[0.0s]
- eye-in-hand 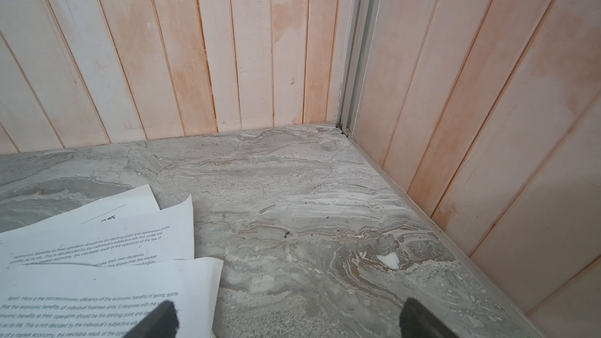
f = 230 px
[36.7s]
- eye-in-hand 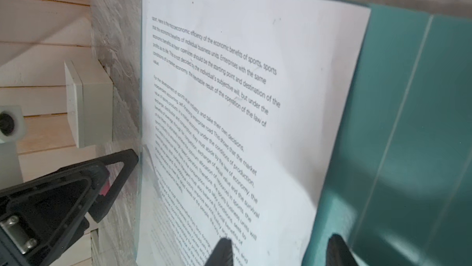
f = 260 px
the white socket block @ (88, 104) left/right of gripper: Left
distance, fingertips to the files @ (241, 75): 7.7 centimeters
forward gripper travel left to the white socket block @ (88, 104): 23.3 centimeters
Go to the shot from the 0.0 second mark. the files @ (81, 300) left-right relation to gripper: Left
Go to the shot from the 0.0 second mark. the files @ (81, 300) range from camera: 19.5 centimeters
